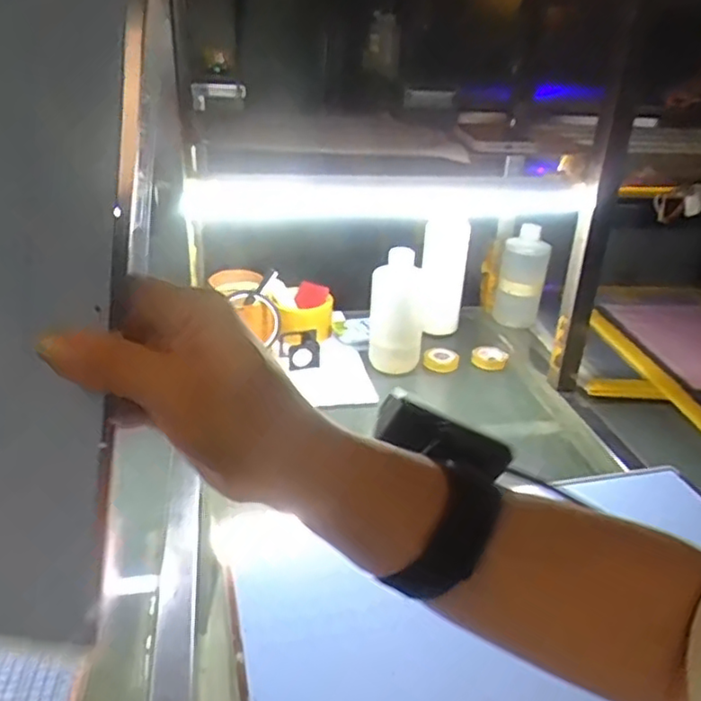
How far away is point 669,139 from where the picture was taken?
47.93 inches

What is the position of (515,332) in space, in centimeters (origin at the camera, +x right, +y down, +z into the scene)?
(28.6, -3.2, 113.6)

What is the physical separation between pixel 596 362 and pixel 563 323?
12.3 centimetres

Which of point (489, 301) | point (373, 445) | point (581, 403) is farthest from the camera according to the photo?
point (489, 301)

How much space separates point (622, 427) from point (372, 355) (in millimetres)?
357

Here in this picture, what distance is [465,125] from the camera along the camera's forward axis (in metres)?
2.044

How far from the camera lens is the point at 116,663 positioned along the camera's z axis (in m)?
0.497

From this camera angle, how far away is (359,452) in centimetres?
28.2

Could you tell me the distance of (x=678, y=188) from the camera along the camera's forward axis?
0.885 m

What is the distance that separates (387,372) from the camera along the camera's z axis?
97.5cm

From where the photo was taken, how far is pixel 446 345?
103.2 cm

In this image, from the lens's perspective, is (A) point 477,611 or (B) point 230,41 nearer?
(A) point 477,611

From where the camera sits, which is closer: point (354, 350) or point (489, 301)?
point (354, 350)

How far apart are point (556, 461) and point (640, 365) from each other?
1.107ft

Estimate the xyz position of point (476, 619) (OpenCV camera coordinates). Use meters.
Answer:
(0.060, 0.128, 0.311)

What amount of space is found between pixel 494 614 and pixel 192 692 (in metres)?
0.292

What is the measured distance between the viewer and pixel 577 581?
314 millimetres

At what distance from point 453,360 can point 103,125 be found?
889 mm

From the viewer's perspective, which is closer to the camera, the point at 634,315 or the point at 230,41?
the point at 634,315

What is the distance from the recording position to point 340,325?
1040 mm

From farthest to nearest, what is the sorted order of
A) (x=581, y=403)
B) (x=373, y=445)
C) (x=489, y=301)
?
(x=489, y=301)
(x=581, y=403)
(x=373, y=445)

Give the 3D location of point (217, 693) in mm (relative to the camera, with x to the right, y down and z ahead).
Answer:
(-100, 258, 494)

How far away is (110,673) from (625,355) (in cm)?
88.7
